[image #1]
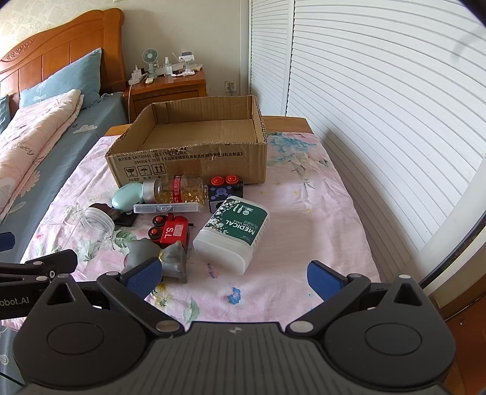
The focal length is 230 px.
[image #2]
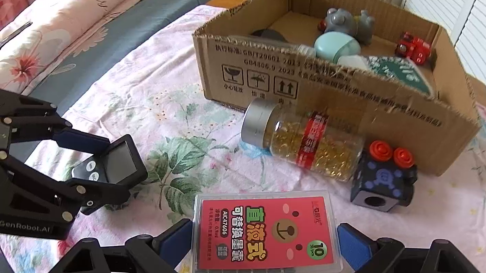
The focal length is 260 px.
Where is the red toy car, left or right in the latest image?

Right

